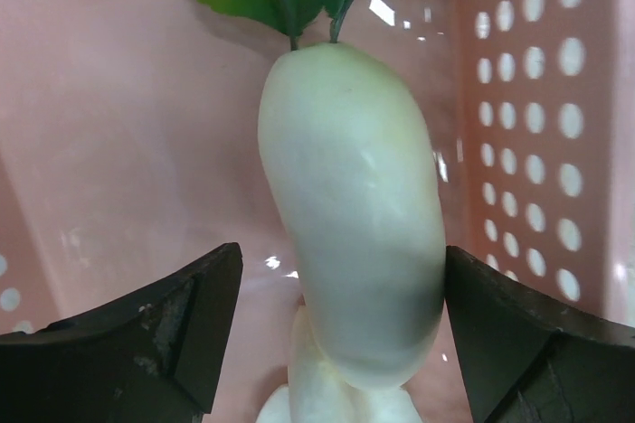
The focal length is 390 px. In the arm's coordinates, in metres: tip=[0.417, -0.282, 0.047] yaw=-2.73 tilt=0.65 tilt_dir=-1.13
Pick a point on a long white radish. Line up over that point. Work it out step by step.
Long white radish: pixel (346, 152)
Where the gripper would land: (338, 256)
Gap right in the picture ≈ 0.004 m
Gap up in the picture ≈ 0.043 m
Picture right, in the arm's axes = (cos(yaw), sin(yaw)) = (cos(-2.73), sin(-2.73)) = (-0.916, -0.400)
Picture up, in the arm's axes = (-sin(yaw), cos(yaw)) = (0.400, -0.916)
Move = gap right × picture right + gap up × picture up = 0.004 × (-0.916, -0.400) + 0.043 × (0.400, -0.916) = (0.014, -0.041) m
Goal = tip + move = (0.417, -0.282) + (0.014, -0.041) = (0.431, -0.323) m
Length of the move = √(0.014² + (-0.041)²) = 0.043 m
Lined up before the move (within 0.02 m)? 0.043 ≥ 0.02, so no
